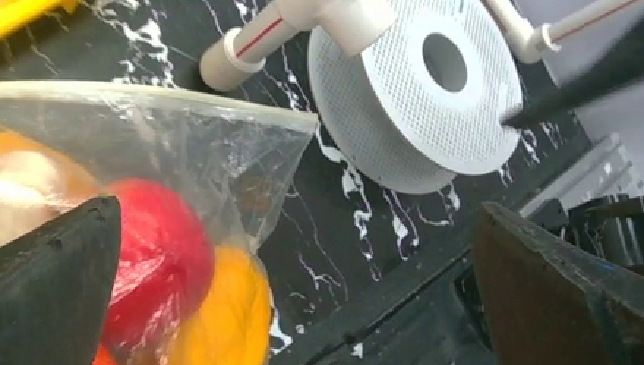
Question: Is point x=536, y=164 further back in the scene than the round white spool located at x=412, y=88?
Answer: Yes

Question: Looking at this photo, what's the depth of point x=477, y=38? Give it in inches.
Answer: 22.8 inches

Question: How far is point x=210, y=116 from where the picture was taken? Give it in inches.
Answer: 14.7 inches

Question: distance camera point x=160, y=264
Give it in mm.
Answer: 296 millimetres

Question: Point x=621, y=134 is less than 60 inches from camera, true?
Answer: Yes

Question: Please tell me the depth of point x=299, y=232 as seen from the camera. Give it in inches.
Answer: 18.9 inches

